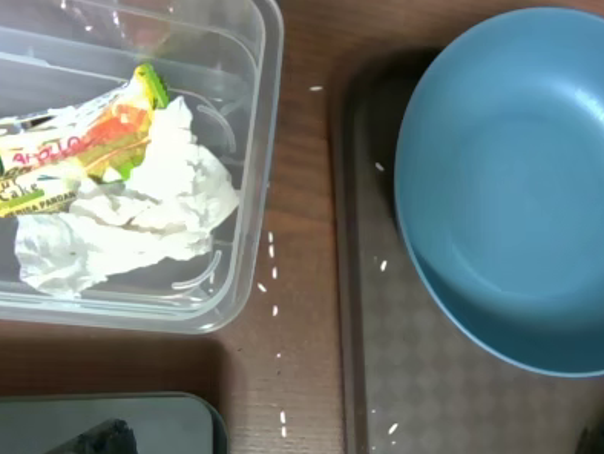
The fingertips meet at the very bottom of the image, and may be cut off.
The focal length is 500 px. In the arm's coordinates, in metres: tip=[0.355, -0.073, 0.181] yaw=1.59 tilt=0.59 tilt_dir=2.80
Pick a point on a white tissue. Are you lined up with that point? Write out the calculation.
White tissue: at (137, 221)
Where the gripper would land: (277, 364)
Offset right in the image: about -0.070 m
Offset up in the image: about 0.070 m
Image right, in the arm's axes = (cos(yaw), sin(yaw)) = (cos(1.59), sin(1.59)) = (-0.019, 1.000)
Image up, in the arm's axes = (-sin(yaw), cos(yaw)) = (-1.000, -0.019)
Move = offset right * image right + offset up * image up = -0.070 * (-0.019, 1.000) + 0.070 * (-1.000, -0.019) = (-0.069, -0.071) m
New position = tip + move = (0.355, -0.073) + (-0.069, -0.071) = (0.286, -0.144) m
Length of the move = sqrt((-0.069)^2 + (-0.071)^2) = 0.099 m
Lined up (within 0.02 m)? 0.099 >= 0.02, so no
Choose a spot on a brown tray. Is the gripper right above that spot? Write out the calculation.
Brown tray: at (492, 419)
Where the gripper would land: (277, 364)
Offset right in the image: about 0.129 m
Offset up in the image: about -0.033 m
Image right, in the arm's axes = (cos(yaw), sin(yaw)) = (cos(1.59), sin(1.59)) = (-0.019, 1.000)
Image up, in the arm's axes = (-sin(yaw), cos(yaw)) = (-1.000, -0.019)
Move = offset right * image right + offset up * image up = 0.129 * (-0.019, 1.000) + (-0.033) * (-1.000, -0.019) = (0.031, 0.130) m
New position = tip + move = (0.355, -0.073) + (0.031, 0.130) = (0.386, 0.057) m
Length of the move = sqrt(0.031^2 + 0.130^2) = 0.134 m
Lined up (within 0.02 m)? 0.134 >= 0.02, so no
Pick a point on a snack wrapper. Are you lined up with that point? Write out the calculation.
Snack wrapper: at (5, 167)
Where the gripper would land: (277, 364)
Offset right in the image: about -0.129 m
Offset up in the image: about 0.093 m
Image right, in the arm's axes = (cos(yaw), sin(yaw)) = (cos(1.59), sin(1.59)) = (-0.019, 1.000)
Image up, in the arm's axes = (-sin(yaw), cos(yaw)) = (-1.000, -0.019)
Move = offset right * image right + offset up * image up = -0.129 * (-0.019, 1.000) + 0.093 * (-1.000, -0.019) = (-0.091, -0.131) m
New position = tip + move = (0.355, -0.073) + (-0.091, -0.131) = (0.264, -0.204) m
Length of the move = sqrt((-0.091)^2 + (-0.131)^2) = 0.160 m
Lined up (within 0.02 m)? 0.160 >= 0.02, so no
